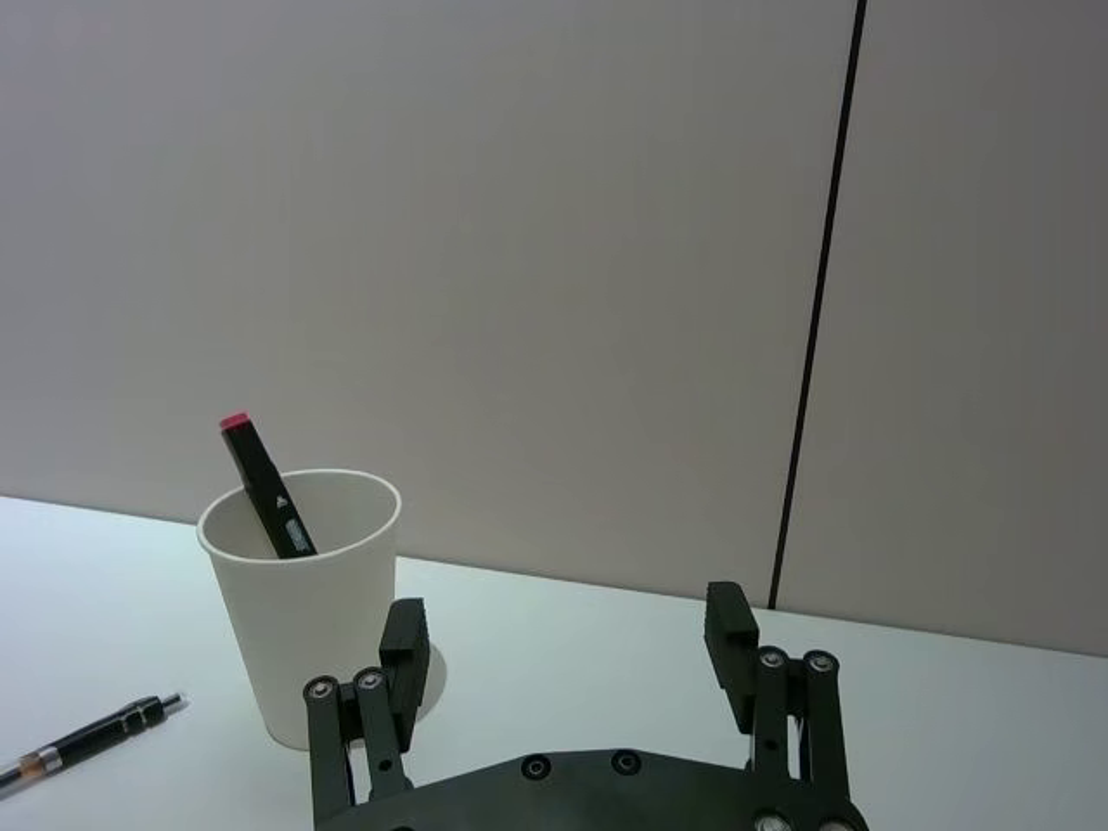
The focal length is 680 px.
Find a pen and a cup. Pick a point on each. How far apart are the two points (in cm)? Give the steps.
Pen: pixel (141, 714), depth: about 33.5 cm
Cup: pixel (305, 615), depth: about 28.5 cm
Offset in the image plane: about 11.9 cm
Depth offset = 33.5 - 28.5 = 5.0 cm
Distance = sqrt(offset in the image plane^2 + depth offset^2) = sqrt(11.9^2 + 5.0^2) = 12.9 cm
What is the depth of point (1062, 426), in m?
0.35
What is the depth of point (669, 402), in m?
0.40
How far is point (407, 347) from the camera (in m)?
0.43
